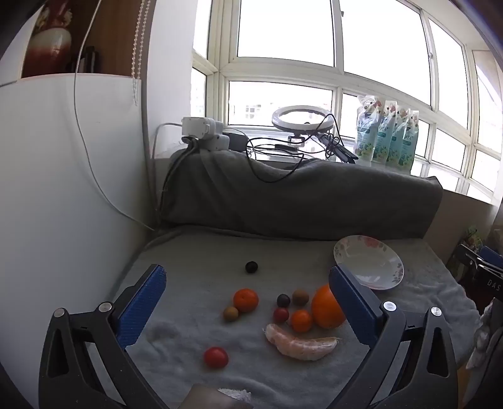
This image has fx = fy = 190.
At what distance from the camera does the small orange fruit seen at (301, 320) appear? Reply in plain English.

0.246 m.

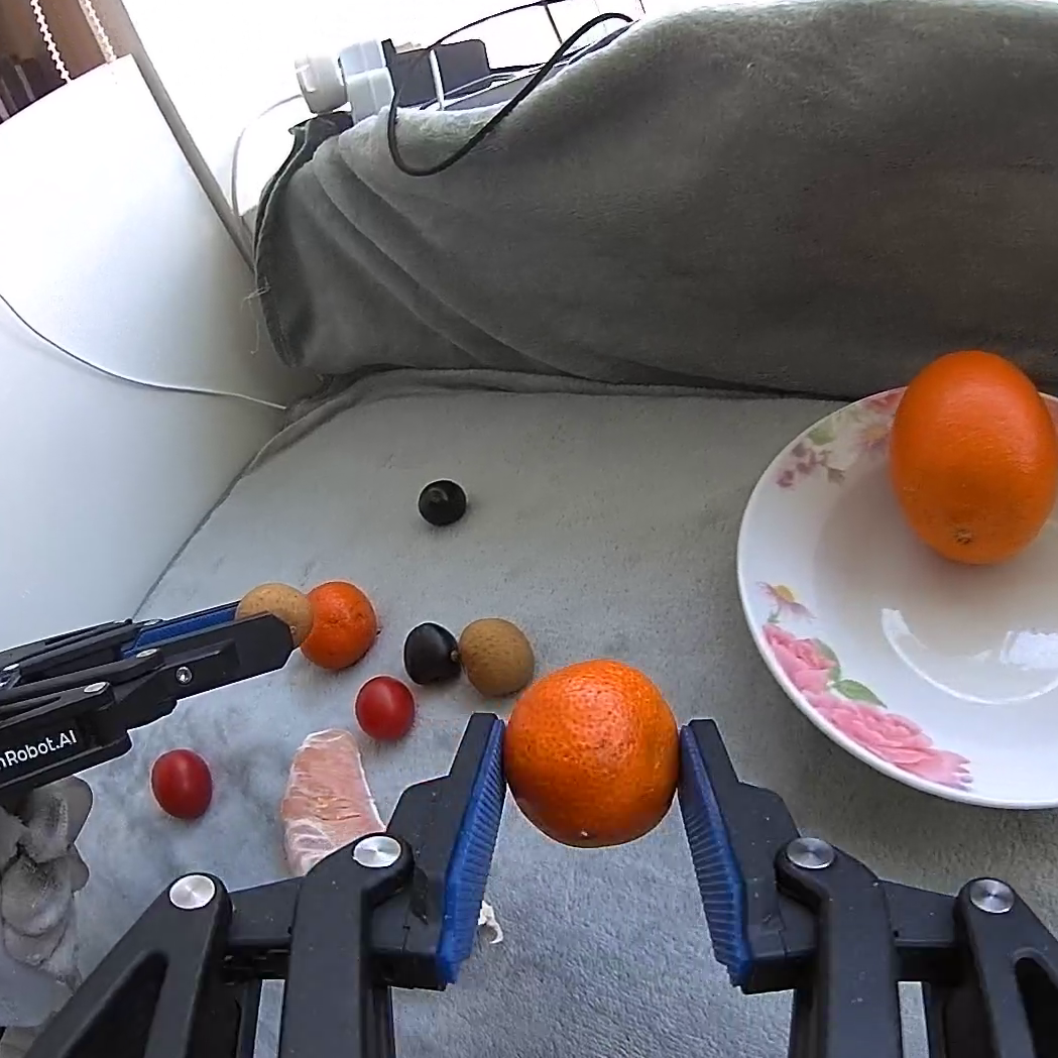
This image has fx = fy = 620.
At what distance from the camera does the flowered plate appear? Reply in plain English.

0.164 m.

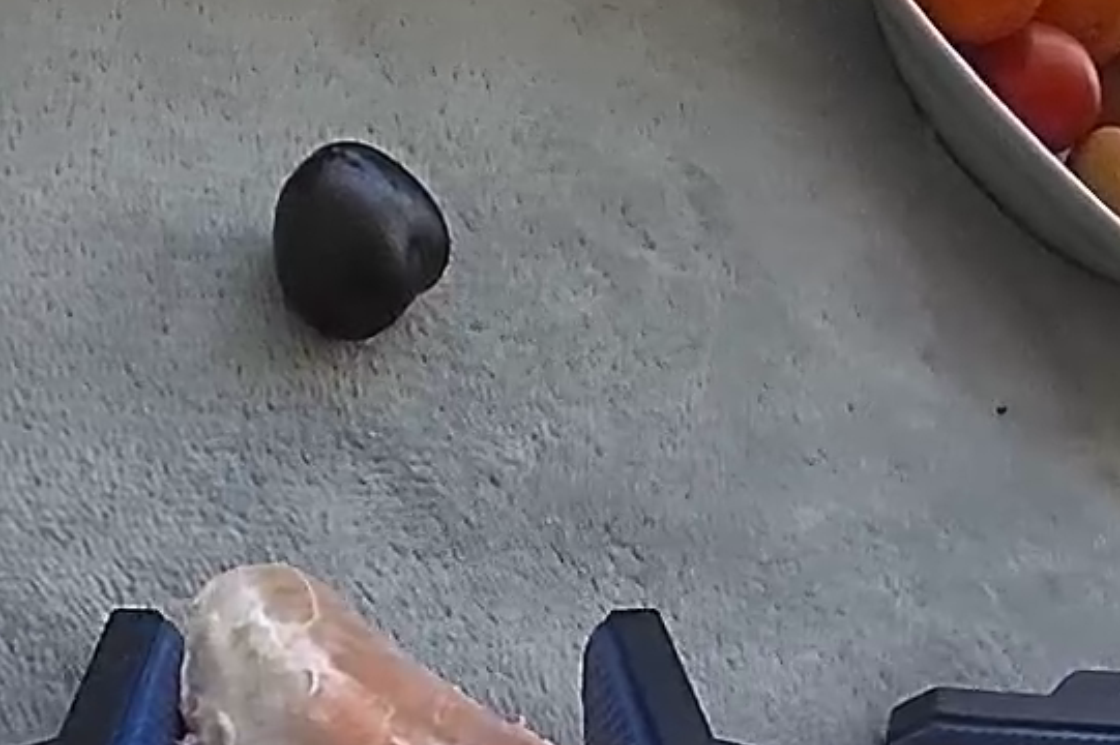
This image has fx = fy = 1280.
At what distance from the camera does the dark round plum-like fruit appear? Reply in plain English.

0.157 m.

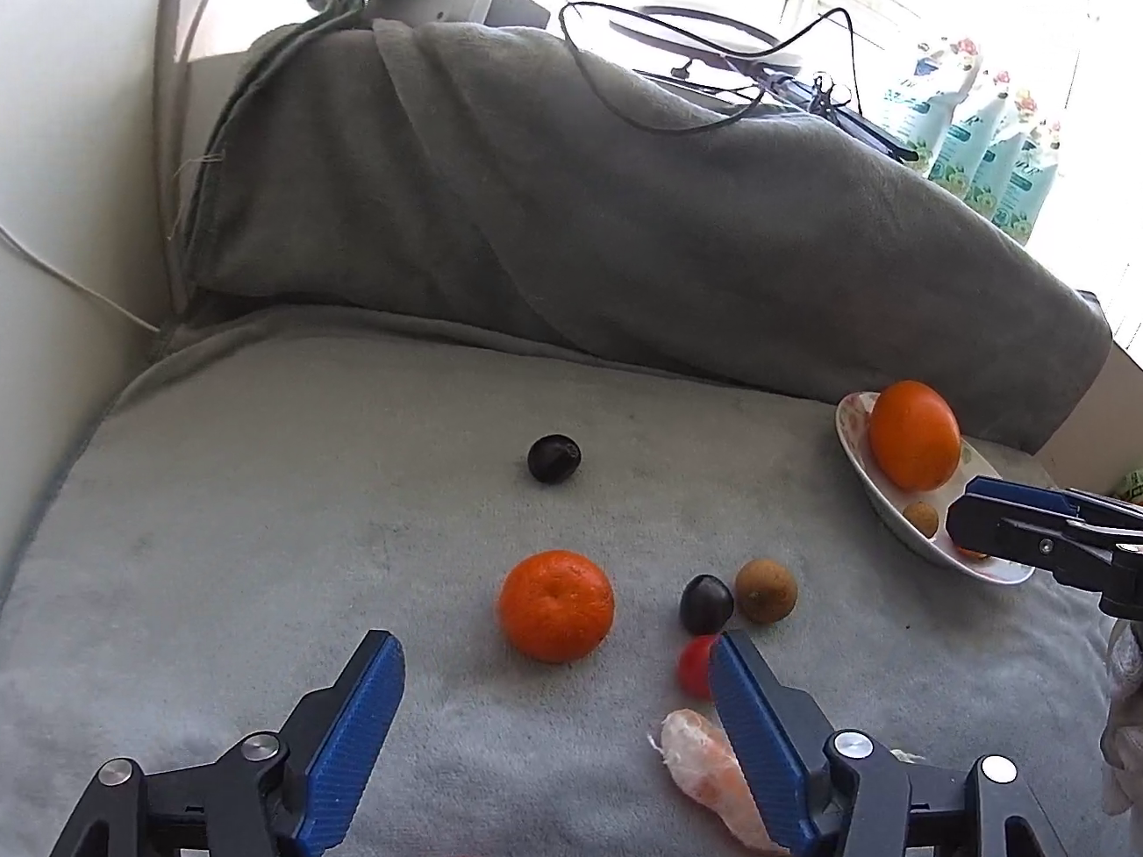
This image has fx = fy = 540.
At what distance from the camera does the tangerine appear? Reply in plain English.

0.180 m.

